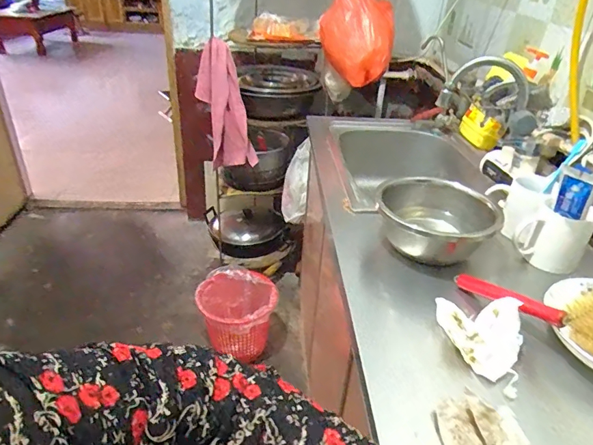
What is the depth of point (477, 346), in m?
0.48
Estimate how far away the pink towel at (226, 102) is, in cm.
140.4
